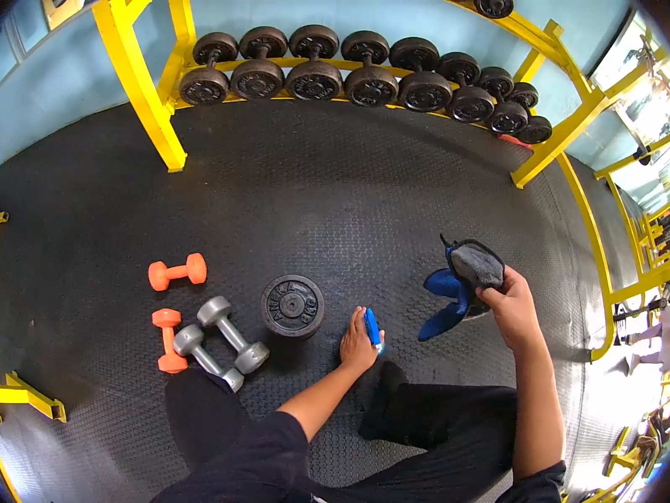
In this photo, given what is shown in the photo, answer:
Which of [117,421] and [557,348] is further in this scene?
[557,348]

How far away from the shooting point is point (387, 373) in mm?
674

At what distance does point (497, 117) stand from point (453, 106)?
0.20 metres

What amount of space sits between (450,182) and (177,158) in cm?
105.6

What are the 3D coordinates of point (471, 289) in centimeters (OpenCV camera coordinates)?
(20.3, 5.6, 34.3)

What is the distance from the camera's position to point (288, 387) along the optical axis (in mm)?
625

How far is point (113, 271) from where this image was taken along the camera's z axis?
63.7cm

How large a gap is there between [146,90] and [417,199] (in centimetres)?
96.6

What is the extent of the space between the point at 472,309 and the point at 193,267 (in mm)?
659

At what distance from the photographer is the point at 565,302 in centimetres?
87.6

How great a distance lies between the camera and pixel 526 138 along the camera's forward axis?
2.604ft

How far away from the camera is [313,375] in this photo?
651mm

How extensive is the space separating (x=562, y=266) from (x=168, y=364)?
1.68 metres

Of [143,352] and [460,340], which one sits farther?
[460,340]

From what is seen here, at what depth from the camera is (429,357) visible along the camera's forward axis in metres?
0.71

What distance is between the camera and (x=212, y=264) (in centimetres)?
72.7

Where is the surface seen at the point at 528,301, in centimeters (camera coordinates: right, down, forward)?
(25.6, 6.4, 26.5)

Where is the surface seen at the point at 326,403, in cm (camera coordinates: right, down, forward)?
(-1.4, 27.6, 41.1)

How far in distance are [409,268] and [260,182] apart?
1.861 ft

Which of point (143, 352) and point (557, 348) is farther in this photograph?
point (557, 348)

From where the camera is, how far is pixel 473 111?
2.313 feet
